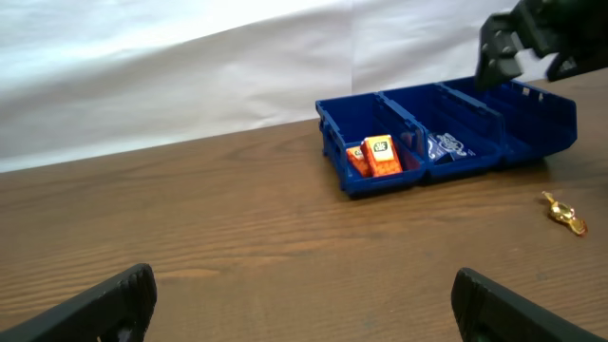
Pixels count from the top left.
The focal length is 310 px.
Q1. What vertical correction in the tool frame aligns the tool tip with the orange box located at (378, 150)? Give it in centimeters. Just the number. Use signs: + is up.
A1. -7.8

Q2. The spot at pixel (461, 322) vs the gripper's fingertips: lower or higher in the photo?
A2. lower

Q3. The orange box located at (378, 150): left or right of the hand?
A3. right

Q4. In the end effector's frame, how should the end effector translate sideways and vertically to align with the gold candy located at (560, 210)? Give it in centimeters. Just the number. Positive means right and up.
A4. [26.5, -10.6]

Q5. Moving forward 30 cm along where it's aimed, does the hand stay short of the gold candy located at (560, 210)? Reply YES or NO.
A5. NO

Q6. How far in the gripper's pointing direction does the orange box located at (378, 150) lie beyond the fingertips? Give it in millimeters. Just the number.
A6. 301

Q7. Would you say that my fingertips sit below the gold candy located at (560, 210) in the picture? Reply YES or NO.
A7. YES

